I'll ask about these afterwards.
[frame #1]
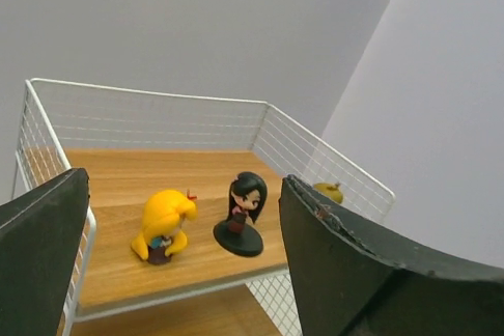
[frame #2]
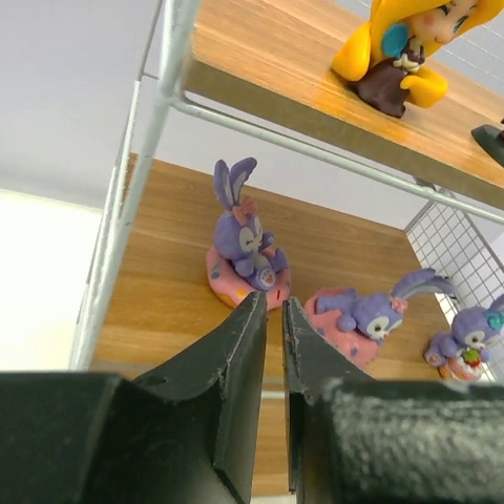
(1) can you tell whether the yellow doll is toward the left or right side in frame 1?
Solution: Left
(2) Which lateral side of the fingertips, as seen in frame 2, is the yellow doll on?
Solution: Right
